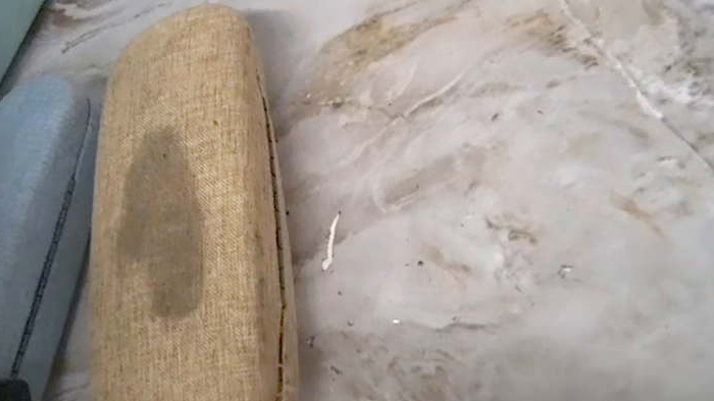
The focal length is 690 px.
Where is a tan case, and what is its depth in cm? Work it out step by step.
Pixel: (191, 291)
Edge pixels: (90, 253), (287, 246)
Apparent size = √((287 − 90)² + (253 − 246)²) = 197 px
Physical size ≈ 6.2 cm
Depth = focal length × physical size / apparent size = 690 × 6.2 / 197 = 21.7 cm
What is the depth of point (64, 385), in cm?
24.5
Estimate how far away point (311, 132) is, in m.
0.24
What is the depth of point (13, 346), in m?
0.23
